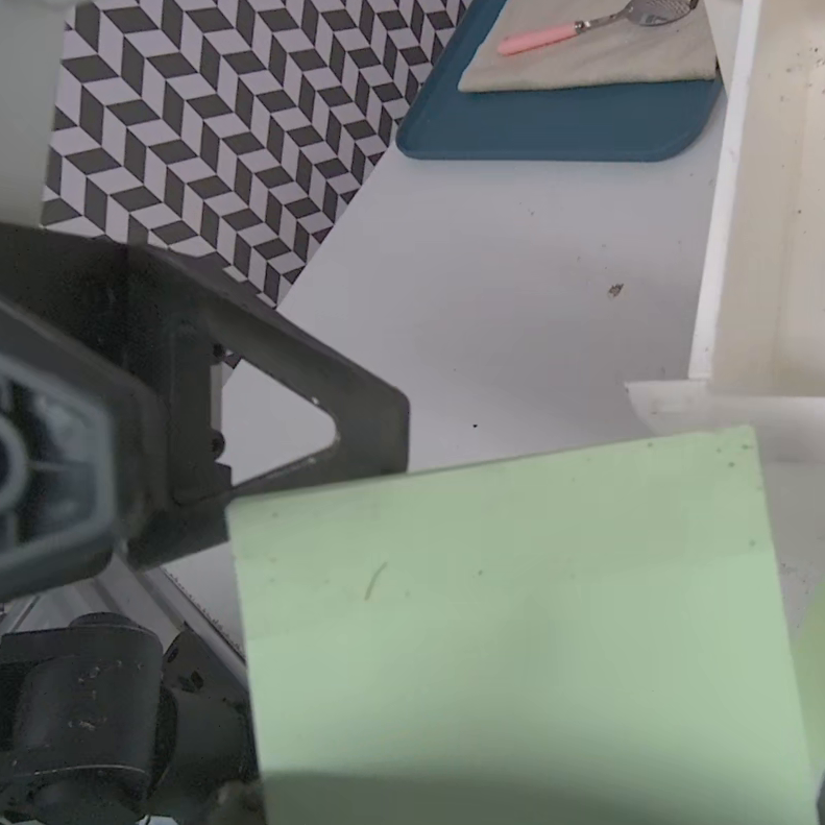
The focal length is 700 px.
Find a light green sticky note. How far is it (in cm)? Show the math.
Pixel: (541, 779)
Opposite edges: (263, 783), (800, 713)
Size in pixels = sqrt((800 - 263)^2 + (783 - 713)^2) = 542 px
True size ≈ 7.1 cm
Distance from the camera = focal length * true size / size in pixels = 700 * 7.1 / 542 = 9.2 cm
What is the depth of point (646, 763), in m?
0.09
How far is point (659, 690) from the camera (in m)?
0.09
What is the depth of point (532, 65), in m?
0.58
